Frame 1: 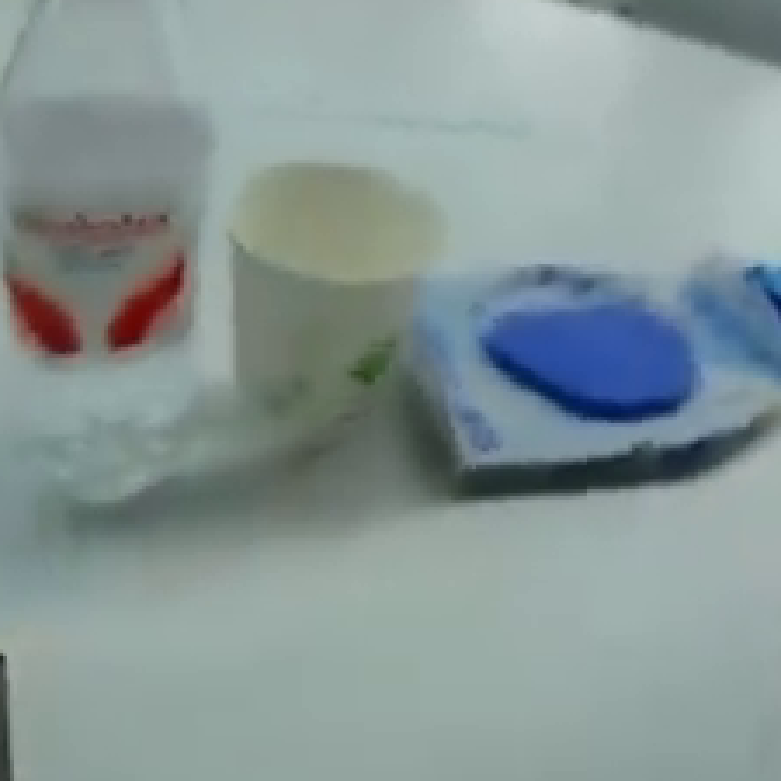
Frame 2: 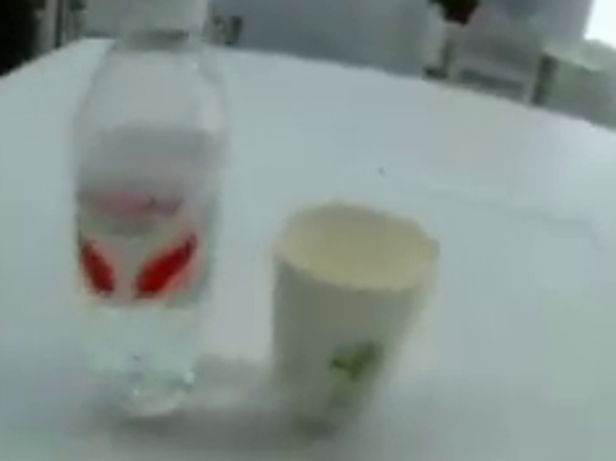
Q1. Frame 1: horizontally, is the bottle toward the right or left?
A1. left

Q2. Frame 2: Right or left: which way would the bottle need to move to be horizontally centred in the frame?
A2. right

